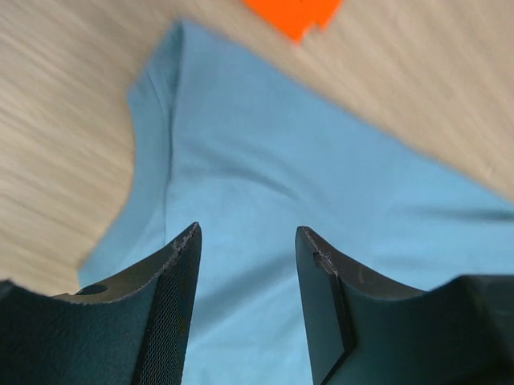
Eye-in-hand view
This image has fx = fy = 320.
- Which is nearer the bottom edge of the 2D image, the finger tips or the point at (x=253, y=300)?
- The point at (x=253, y=300) is closer to the bottom edge than the finger tips.
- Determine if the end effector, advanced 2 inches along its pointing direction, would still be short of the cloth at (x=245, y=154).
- Yes.
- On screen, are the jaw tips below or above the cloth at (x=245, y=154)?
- In the picture, the jaw tips are below the cloth at (x=245, y=154).
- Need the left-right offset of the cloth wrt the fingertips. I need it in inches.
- From here, 0.2 inches to the left.
